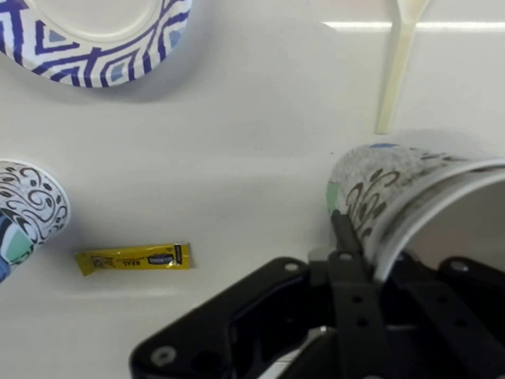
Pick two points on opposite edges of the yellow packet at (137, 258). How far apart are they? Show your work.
True span ≈ 11.1 cm
Opposite edges: (77, 263), (189, 255)
Apparent span = √((189 - 77)² + (263 - 255)²) = 112 px
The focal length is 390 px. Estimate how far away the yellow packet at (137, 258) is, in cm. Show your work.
Depth = focal length × true span / apparent span = 390 × 11.1 / 112 = 38.7 cm
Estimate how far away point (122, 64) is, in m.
0.272
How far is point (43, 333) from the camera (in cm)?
44.0
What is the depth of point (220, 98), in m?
0.319
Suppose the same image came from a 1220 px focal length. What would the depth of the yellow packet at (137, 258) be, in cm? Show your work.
Depth = focal length × true span / apparent span = 1220 × 11.1 / 112 = 120.9 cm
